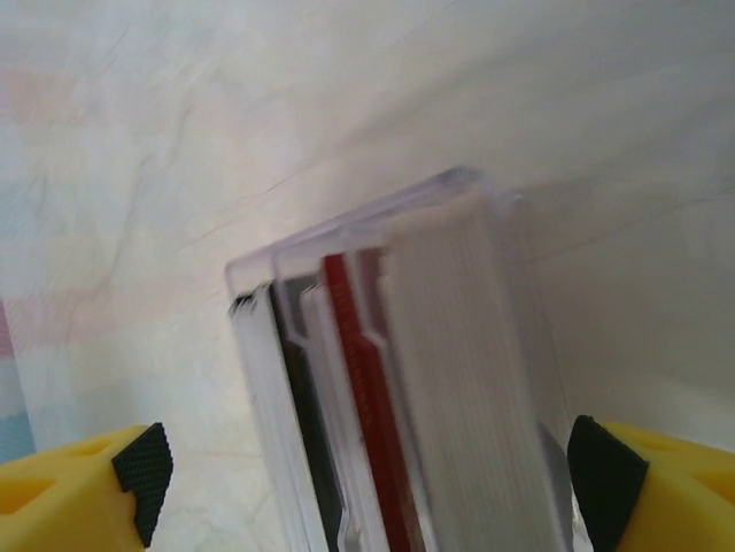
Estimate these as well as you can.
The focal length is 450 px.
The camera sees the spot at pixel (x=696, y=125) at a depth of 95mm.
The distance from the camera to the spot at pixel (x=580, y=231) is 114mm.
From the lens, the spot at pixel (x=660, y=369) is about 107mm away.
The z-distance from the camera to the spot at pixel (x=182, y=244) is 253mm.
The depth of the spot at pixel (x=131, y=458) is 81mm.
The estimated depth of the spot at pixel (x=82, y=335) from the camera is 409mm.
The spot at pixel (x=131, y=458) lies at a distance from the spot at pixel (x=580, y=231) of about 112mm.
